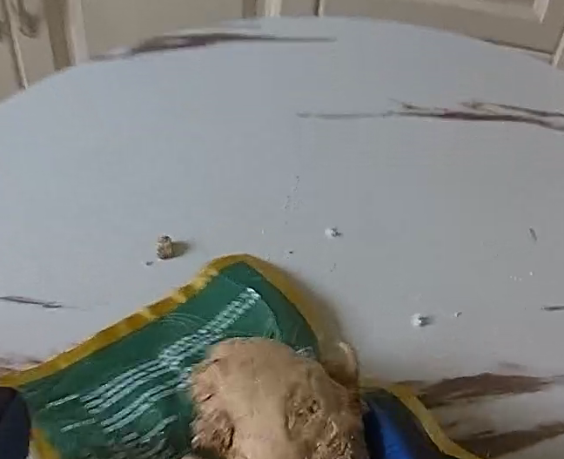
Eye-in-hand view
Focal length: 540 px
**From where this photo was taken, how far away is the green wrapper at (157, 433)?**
The green wrapper at (157, 433) sits about 11.8cm away.

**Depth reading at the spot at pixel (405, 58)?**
About 26.2cm.

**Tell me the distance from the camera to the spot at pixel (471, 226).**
18.4cm or so.

